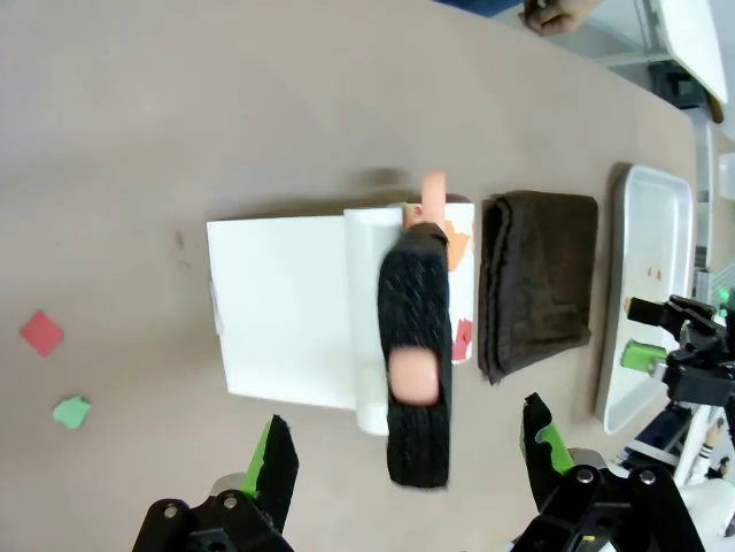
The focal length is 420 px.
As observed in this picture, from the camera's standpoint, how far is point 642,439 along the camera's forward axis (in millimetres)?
1853

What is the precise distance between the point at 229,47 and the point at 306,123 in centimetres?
6.8

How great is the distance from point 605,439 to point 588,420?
0.10 metres

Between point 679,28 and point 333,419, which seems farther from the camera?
point 679,28

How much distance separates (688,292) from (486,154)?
681 mm

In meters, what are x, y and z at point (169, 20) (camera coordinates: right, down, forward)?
(-0.114, -0.151, 0.188)

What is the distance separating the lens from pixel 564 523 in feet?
0.24

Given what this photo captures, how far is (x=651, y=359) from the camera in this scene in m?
0.28

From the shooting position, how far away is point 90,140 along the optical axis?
0.18m

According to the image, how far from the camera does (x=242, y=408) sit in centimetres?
24.9

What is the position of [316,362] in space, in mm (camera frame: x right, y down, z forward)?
(-27, 42, 215)

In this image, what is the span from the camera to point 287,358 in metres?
0.22

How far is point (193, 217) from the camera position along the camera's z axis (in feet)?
0.71

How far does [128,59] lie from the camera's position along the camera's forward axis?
18.1 centimetres

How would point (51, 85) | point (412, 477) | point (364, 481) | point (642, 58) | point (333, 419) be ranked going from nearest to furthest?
point (412, 477) → point (51, 85) → point (333, 419) → point (364, 481) → point (642, 58)

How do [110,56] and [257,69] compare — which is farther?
[257,69]

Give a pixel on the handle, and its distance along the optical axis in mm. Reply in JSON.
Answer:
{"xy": [414, 358], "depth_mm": 122}

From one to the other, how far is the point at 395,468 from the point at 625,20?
8.206ft
